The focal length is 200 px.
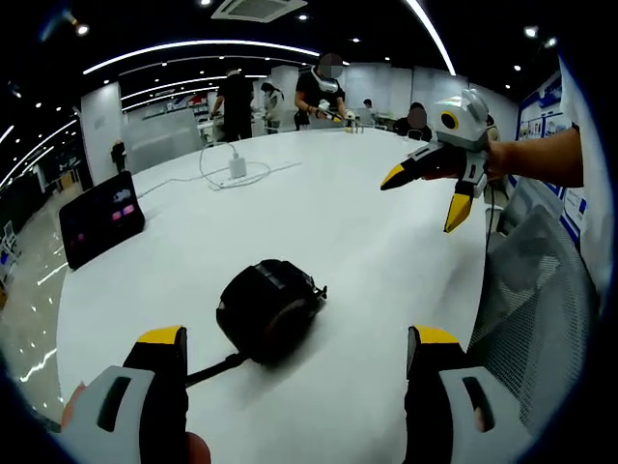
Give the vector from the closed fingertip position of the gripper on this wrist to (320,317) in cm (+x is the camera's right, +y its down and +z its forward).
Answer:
(1.5, 3.4, 9.9)

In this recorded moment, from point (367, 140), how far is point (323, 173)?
2.441 feet

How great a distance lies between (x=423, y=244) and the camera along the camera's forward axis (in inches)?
12.41

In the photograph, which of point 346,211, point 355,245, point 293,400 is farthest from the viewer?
point 346,211

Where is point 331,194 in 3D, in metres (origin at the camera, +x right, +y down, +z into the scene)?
(0.065, -0.091, 0.463)

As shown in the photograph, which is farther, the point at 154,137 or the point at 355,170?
the point at 154,137

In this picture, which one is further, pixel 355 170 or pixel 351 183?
pixel 355 170

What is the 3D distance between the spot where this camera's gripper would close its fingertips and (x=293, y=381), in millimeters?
91

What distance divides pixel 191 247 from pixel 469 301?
1.455 feet

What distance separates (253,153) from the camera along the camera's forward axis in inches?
31.27

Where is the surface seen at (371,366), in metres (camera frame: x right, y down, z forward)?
(0.068, 0.132, 0.165)

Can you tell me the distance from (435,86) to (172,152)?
619.8cm

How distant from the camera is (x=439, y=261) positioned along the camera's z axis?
0.913 ft

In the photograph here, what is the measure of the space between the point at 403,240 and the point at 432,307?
14.0 cm

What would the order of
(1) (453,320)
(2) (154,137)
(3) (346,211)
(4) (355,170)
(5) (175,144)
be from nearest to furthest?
(1) (453,320)
(3) (346,211)
(4) (355,170)
(2) (154,137)
(5) (175,144)

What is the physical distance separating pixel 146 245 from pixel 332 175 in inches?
19.89

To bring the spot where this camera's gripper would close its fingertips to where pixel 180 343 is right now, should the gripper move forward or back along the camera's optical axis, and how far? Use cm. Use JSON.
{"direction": "back", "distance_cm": 4.1}

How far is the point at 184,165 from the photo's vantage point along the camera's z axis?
715mm

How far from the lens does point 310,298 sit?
170mm

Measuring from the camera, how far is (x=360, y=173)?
0.598m

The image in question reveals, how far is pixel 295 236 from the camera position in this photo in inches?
13.12

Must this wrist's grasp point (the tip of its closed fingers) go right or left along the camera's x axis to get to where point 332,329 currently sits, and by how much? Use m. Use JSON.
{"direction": "right", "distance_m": 0.028}

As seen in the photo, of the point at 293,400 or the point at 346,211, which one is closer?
the point at 293,400

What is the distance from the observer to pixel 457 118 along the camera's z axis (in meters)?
0.164

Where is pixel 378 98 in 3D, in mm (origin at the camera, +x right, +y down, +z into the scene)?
(2320, -4238, 5031)

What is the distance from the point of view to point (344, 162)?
2.227 feet

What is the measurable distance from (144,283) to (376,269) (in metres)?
0.349
